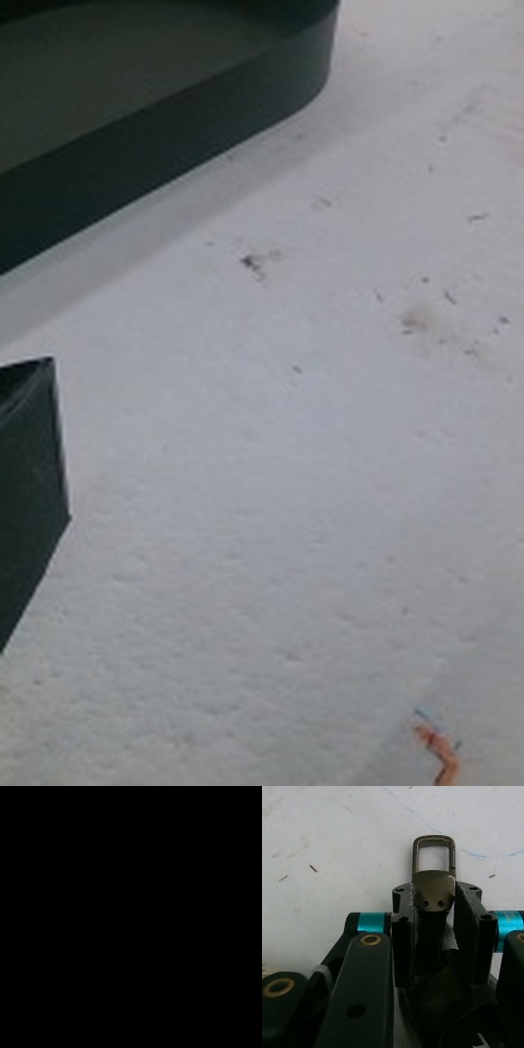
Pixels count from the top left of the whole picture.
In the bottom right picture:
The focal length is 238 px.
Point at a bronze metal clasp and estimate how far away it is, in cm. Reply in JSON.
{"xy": [433, 868], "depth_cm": 12.0}
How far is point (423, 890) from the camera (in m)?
0.10
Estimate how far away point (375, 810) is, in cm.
13.2
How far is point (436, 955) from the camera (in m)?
0.09
